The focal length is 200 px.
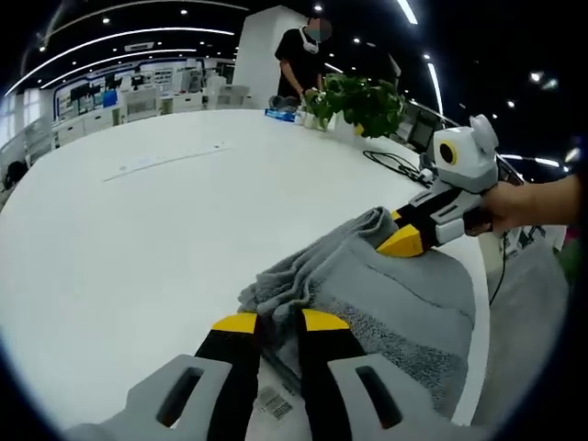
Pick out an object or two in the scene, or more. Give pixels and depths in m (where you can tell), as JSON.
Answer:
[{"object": "grey towel", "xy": [386, 294], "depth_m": 0.136}, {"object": "person", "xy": [303, 55]}, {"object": "potted plant", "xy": [354, 99], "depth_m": 0.546}, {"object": "small label", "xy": [272, 402]}, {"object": "cable", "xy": [395, 158]}, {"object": "white bench", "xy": [165, 220], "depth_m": 0.180}]

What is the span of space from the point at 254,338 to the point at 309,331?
2.7 cm

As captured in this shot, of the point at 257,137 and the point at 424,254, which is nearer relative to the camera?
the point at 424,254

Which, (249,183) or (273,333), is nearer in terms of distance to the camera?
(273,333)

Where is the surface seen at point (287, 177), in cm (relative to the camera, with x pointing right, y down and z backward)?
(-0.2, -7.5, -31.5)

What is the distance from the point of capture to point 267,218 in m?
0.220

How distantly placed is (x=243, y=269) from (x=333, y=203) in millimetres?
172

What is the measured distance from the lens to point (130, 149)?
1.041ft

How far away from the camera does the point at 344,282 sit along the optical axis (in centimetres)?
14.1

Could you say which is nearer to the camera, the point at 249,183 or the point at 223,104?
the point at 249,183

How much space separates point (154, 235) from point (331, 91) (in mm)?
710

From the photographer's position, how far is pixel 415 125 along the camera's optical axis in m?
4.521

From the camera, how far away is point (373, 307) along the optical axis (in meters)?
0.124

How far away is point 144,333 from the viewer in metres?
0.091

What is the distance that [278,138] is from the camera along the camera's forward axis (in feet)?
1.694

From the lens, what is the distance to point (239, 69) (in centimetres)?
281.4

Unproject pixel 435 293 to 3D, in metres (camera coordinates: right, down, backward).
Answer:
(0.133, 0.064, -0.132)

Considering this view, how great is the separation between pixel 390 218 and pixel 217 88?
2.792 meters
